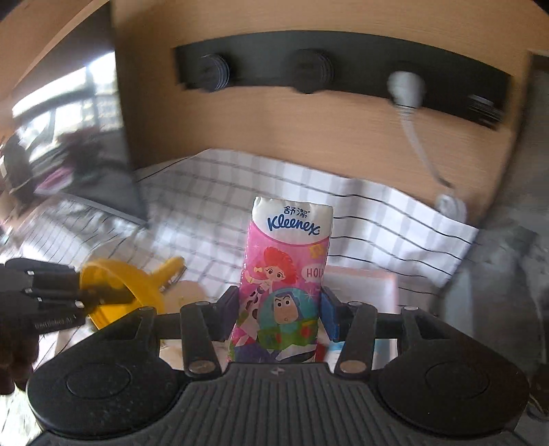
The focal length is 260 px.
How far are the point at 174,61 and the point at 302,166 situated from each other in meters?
0.29

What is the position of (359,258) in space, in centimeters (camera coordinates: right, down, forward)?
(14.4, 4.8, 44.1)

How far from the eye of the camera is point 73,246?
461 millimetres

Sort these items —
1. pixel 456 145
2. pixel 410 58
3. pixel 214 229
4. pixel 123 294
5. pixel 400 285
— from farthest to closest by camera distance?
pixel 214 229 > pixel 400 285 > pixel 456 145 > pixel 410 58 > pixel 123 294

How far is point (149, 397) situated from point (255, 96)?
0.40 meters

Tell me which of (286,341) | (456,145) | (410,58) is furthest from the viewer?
(456,145)

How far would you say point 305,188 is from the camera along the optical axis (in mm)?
403

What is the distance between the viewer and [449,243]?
312mm

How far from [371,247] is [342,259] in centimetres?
5.9

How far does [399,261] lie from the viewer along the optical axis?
0.39 metres

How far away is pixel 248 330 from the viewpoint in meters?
0.11

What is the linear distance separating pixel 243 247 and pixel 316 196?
0.17m

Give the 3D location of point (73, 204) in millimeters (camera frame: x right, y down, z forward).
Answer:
(-605, -79, 573)

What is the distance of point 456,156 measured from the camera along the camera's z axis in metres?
0.28

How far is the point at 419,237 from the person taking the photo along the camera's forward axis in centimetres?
34.5

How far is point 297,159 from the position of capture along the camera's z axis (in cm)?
39.8

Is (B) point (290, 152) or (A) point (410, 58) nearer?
(A) point (410, 58)

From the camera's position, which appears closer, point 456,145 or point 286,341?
point 286,341

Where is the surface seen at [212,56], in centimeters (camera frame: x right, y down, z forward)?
(-9.7, -25.6, 29.9)

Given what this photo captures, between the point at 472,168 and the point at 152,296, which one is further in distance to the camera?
the point at 472,168

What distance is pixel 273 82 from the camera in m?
0.32

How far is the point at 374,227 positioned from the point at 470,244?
0.540 feet

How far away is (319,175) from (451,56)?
26.5 cm
